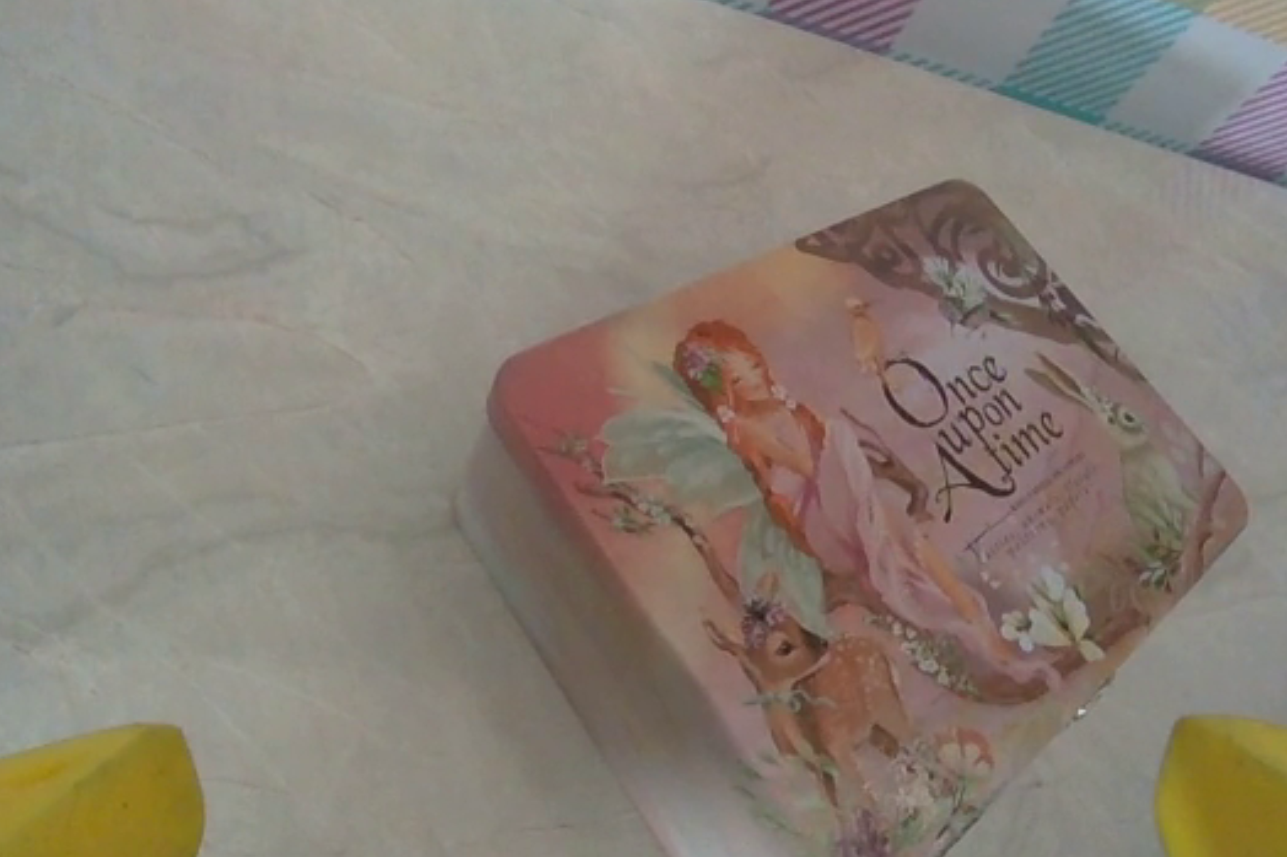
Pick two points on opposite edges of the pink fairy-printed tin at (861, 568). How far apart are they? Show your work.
True size ≈ 17.7 cm
Edges: (638, 308), (1028, 763)
Size in the image = √((1028 - 638)² + (763 - 308)²) = 599 px
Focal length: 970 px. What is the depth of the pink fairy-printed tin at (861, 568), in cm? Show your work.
Distance from the camera = focal length × true size / size in the image = 970 × 17.7 / 599 = 28.7 cm
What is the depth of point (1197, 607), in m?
0.45
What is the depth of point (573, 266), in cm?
41.8
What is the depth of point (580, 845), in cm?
30.1
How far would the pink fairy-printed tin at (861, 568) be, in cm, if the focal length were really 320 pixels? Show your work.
Distance from the camera = focal length × true size / size in the image = 320 × 17.7 / 599 = 9.5 cm
